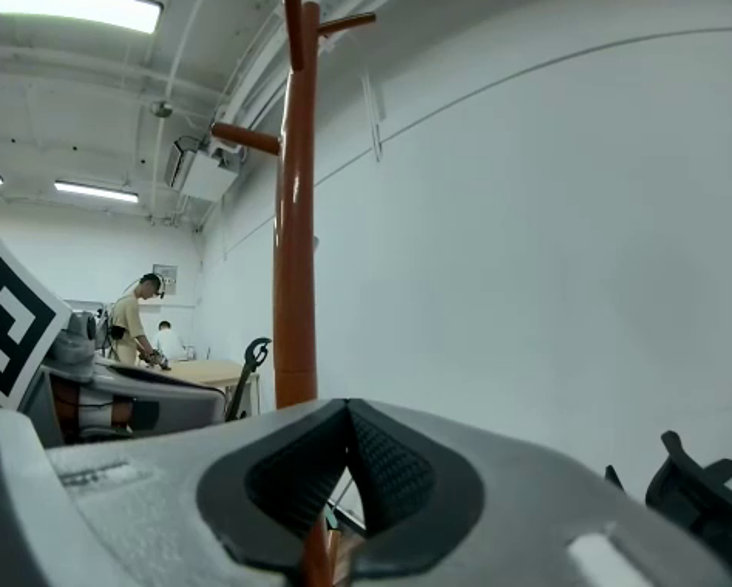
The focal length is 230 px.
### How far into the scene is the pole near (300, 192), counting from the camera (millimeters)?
about 169 millimeters

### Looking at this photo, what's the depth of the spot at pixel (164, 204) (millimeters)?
about 3091 millimeters

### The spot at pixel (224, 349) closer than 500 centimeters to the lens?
yes

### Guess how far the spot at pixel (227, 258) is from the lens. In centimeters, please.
about 271.5 centimeters

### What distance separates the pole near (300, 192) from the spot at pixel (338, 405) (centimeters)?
about 15.3 centimeters

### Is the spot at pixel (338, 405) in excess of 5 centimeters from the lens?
yes

